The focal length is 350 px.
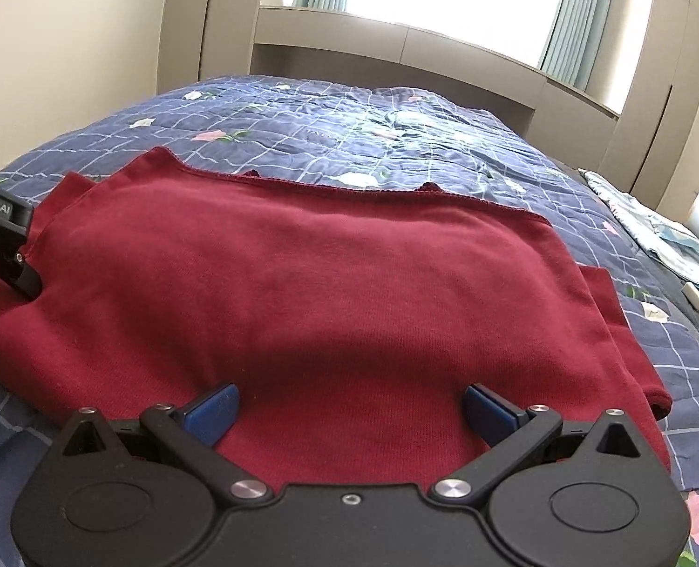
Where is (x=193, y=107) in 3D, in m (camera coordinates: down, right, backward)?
(-0.342, -0.297, -0.559)

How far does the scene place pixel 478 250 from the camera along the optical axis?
22.6 centimetres

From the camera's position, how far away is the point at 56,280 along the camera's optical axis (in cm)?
15.0

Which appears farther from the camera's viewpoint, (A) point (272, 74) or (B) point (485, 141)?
(A) point (272, 74)

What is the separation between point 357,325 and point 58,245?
0.199 m

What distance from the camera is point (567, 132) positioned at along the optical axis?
54.66 inches

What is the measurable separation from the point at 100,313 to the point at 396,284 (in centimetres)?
16.1

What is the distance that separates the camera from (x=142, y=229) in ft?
0.628

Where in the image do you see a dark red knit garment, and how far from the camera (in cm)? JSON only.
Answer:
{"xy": [348, 282], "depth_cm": 19.0}

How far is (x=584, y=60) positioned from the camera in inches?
57.01

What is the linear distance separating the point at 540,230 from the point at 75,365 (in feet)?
1.103

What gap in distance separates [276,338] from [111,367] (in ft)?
0.267

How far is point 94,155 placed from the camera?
334 mm

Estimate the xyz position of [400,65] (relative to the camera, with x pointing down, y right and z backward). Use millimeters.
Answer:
(-1071, 245, -1451)

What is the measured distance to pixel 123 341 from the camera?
0.141 metres

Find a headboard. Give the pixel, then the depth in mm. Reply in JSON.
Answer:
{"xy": [394, 44], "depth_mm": 1304}

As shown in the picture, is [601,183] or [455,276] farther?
[601,183]

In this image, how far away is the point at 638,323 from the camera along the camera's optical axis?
0.249 m

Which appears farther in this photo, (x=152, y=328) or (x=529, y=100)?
(x=529, y=100)

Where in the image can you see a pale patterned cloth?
(663, 230)
